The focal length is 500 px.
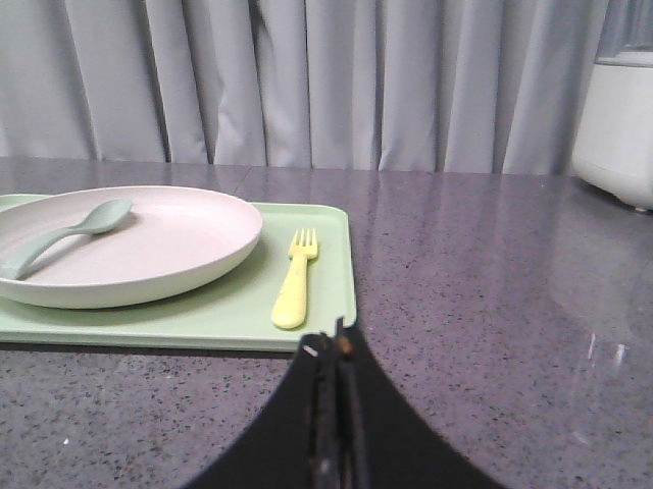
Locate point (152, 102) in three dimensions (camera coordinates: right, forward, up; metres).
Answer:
(-0.250, 0.740, 0.191)

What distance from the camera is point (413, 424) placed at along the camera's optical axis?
76 mm

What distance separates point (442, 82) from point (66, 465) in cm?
64.7

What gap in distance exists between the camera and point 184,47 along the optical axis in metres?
0.71

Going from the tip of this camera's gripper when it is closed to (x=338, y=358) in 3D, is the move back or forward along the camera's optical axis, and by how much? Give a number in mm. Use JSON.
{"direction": "back", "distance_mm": 19}

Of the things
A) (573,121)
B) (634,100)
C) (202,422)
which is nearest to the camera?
(202,422)

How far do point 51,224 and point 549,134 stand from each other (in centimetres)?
65.3

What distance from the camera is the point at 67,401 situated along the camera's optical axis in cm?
25.7

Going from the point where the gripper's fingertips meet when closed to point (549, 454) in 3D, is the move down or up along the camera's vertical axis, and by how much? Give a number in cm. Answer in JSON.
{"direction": "down", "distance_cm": 7.1}

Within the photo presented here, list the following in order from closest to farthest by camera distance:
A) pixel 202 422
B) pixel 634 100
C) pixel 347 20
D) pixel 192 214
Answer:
pixel 202 422
pixel 192 214
pixel 634 100
pixel 347 20

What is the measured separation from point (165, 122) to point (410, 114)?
0.36 m

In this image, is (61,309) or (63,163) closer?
(61,309)

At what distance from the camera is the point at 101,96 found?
729 millimetres

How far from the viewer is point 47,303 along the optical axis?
31.5 centimetres

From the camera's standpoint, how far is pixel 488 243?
1.589 ft

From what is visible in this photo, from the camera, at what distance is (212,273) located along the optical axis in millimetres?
350

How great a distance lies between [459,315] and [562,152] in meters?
0.50

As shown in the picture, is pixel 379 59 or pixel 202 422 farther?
pixel 379 59

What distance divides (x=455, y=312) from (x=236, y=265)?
0.16 metres

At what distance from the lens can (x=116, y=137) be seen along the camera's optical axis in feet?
2.48

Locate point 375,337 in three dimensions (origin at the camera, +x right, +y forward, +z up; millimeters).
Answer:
(34, 321, -67)

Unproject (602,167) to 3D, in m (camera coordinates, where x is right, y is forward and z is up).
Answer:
(0.331, 0.601, 0.077)

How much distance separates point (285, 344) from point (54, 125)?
63.6cm

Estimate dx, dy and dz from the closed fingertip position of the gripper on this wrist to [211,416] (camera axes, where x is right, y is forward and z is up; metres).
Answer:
(-0.058, 0.134, -0.059)

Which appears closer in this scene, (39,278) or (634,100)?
(39,278)

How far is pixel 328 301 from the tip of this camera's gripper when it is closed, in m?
0.24

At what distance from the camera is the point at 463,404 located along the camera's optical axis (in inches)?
10.38
